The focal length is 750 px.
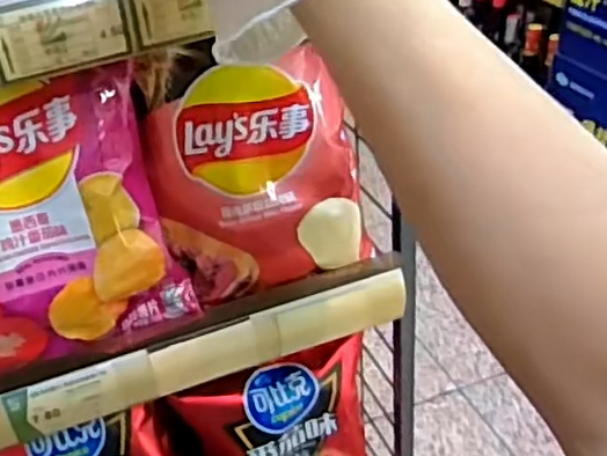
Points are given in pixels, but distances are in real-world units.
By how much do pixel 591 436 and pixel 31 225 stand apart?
0.285 m

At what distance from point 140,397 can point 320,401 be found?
0.151m

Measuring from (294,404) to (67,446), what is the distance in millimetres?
170

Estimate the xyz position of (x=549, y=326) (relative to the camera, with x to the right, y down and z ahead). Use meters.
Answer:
(0.082, 0.034, 0.260)

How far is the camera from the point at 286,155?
0.442 meters

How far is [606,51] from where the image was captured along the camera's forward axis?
1.446 m

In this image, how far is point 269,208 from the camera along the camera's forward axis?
17.73 inches

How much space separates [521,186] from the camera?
24.7cm

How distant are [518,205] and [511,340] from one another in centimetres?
5.5

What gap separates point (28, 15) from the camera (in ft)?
1.087

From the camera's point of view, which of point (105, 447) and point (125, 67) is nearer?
point (125, 67)

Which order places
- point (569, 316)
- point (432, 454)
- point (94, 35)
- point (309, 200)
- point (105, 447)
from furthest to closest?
point (432, 454) > point (105, 447) > point (309, 200) > point (94, 35) > point (569, 316)

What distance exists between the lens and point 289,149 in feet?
1.444

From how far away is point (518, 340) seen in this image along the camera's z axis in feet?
0.894

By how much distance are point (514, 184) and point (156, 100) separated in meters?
0.237

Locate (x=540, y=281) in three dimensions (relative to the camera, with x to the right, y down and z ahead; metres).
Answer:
(0.077, 0.018, 0.255)

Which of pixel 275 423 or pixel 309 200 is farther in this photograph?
pixel 275 423

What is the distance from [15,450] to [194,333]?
16.6cm

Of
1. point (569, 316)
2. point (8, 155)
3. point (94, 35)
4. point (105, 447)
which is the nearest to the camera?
point (569, 316)

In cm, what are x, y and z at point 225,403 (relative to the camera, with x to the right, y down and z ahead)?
(-5.7, 12.9, 54.2)

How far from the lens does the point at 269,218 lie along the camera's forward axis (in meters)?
0.453

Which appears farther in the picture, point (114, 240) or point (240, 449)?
point (240, 449)

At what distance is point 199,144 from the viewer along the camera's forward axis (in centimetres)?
43.2
